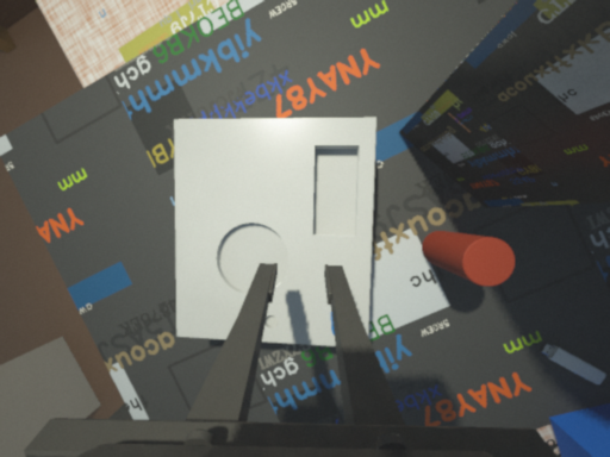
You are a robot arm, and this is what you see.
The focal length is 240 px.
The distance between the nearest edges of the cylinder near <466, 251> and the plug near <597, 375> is 9.0 cm.
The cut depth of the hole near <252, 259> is 0.4 cm.
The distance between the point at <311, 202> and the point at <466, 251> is 8.9 cm.
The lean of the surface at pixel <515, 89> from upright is 0°.
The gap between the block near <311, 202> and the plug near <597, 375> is 13.4 cm.
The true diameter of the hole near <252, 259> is 4.7 cm.
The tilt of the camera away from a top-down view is 6°.
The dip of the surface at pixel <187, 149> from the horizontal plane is 0°.
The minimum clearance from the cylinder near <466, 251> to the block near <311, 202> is 4.5 cm.
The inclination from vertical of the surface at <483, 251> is 90°.
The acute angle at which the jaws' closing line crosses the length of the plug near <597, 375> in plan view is 27°.
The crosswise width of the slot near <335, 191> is 2.7 cm.
